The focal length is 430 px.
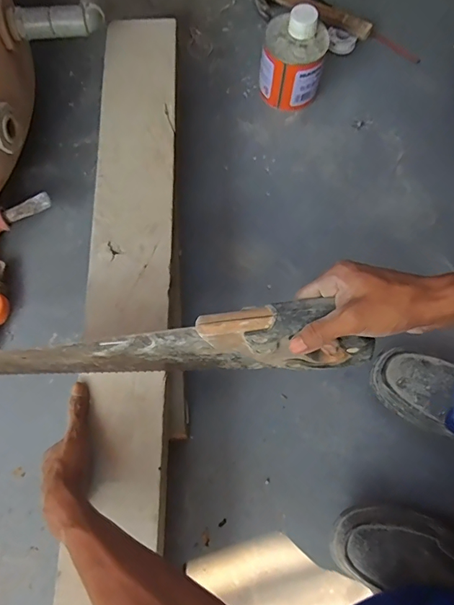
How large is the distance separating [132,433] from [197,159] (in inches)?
17.67

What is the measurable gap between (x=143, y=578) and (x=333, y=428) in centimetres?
35.0

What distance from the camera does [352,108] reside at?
0.773 meters

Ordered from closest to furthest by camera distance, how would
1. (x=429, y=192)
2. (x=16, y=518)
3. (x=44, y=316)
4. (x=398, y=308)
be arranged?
(x=398, y=308), (x=16, y=518), (x=44, y=316), (x=429, y=192)

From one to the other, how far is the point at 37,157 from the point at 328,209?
0.468 meters

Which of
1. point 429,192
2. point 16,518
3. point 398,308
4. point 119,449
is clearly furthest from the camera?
point 429,192

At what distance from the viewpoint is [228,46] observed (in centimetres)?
81.4

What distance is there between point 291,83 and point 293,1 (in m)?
0.220

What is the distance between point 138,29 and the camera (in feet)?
2.189

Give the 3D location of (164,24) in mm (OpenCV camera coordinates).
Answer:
(-89, -389, 669)

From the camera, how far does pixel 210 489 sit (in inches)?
20.81

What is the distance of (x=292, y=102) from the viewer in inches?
29.36

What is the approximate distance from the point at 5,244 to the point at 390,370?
0.579 m

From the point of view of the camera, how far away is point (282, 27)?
712mm

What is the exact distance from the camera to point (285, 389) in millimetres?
585

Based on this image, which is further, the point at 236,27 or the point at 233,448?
the point at 236,27

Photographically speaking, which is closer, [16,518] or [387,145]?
[16,518]

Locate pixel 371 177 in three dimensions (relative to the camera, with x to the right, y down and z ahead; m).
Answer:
(0.231, -0.196, 0.723)

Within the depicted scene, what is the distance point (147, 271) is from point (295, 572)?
0.411m

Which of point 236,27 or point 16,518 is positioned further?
point 236,27

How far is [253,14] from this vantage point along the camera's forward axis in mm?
839

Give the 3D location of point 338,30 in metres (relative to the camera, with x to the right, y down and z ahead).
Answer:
(0.190, -0.458, 0.805)

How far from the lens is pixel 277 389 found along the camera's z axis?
58.4 cm
